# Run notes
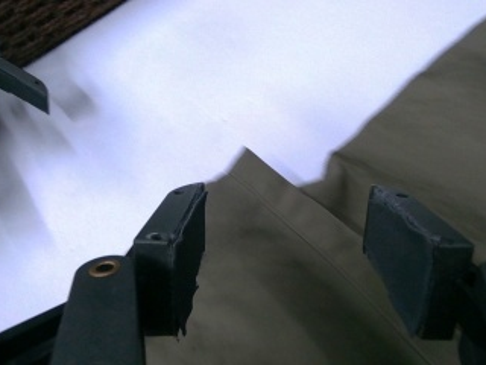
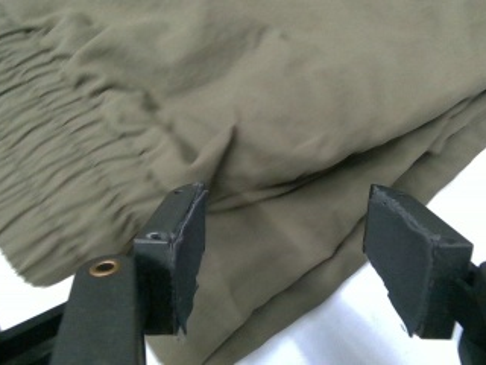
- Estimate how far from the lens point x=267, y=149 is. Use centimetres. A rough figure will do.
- About 11 cm
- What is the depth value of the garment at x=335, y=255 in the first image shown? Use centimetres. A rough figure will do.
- About 16 cm
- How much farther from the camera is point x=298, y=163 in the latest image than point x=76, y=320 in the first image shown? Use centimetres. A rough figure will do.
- 6 cm
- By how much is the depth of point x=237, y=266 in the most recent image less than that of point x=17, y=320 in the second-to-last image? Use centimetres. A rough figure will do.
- 8 cm
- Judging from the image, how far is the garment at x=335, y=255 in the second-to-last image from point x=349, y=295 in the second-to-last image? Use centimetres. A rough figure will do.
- About 2 cm
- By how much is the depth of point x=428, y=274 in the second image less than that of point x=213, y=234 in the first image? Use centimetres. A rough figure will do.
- 12 cm
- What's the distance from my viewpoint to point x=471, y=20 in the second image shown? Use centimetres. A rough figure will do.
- About 15 cm
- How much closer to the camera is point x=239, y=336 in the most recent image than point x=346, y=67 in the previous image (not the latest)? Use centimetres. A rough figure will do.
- 12 cm
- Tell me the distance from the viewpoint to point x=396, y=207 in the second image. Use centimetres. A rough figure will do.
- About 8 cm
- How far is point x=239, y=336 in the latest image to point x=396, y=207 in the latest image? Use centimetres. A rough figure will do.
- About 6 cm
